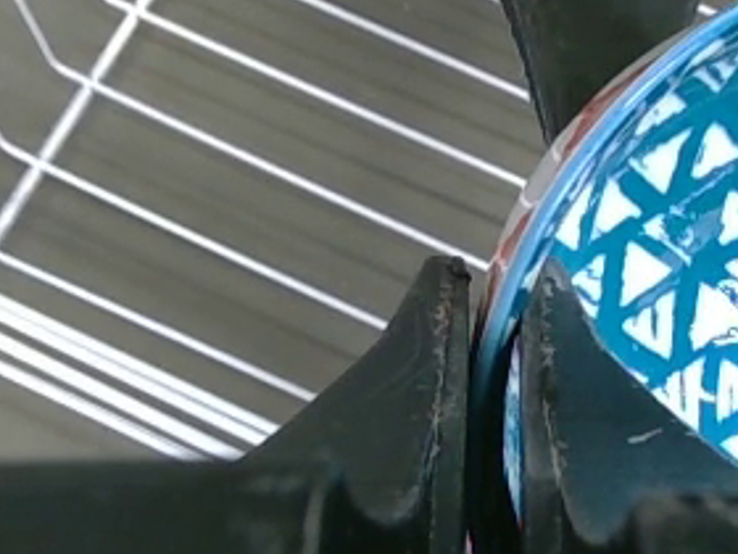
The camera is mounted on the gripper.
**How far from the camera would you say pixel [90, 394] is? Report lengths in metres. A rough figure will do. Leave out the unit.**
0.34

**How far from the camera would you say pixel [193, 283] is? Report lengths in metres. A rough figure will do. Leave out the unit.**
0.35

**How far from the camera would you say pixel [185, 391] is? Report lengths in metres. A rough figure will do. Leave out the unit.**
0.34

